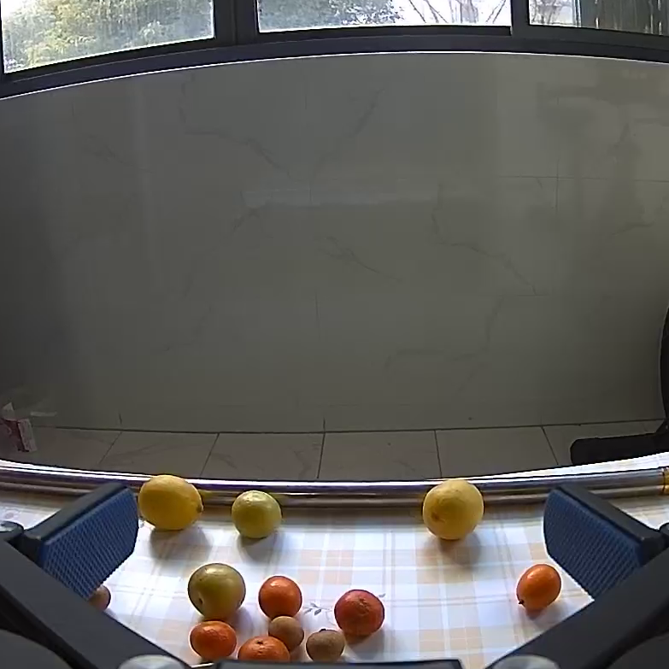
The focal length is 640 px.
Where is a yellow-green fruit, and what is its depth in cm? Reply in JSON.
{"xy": [453, 506], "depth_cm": 55.0}
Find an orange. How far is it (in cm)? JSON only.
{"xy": [538, 587], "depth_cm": 46.3}
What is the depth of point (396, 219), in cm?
152.1
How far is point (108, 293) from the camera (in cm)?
164.0
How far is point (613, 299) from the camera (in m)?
1.54
